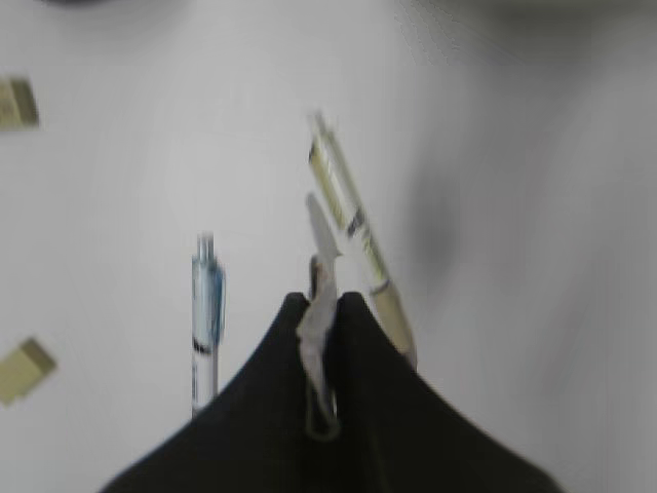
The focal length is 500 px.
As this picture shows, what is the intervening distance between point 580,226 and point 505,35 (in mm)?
106

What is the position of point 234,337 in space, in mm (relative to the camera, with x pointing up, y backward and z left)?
(-62, -287, 54)

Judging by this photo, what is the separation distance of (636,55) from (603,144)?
0.141 ft

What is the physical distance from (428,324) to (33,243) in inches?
8.66

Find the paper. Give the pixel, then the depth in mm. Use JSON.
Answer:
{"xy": [320, 318], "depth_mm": 103}

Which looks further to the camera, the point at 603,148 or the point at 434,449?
the point at 603,148

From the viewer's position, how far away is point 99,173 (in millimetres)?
262

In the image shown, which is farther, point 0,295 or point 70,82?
point 0,295

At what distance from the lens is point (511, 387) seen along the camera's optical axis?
0.29 metres

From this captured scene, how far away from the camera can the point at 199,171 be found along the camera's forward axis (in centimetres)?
26.1

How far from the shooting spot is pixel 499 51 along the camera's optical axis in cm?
24.2

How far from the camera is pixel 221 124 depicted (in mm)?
254

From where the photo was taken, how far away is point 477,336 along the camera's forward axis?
28.5cm

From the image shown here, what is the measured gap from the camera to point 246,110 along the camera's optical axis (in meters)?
0.25

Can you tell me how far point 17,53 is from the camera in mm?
245

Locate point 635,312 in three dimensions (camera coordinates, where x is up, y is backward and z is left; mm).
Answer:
(-47, -281, -169)

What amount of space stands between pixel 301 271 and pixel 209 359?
7.2 centimetres

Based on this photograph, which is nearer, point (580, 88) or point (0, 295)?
point (580, 88)
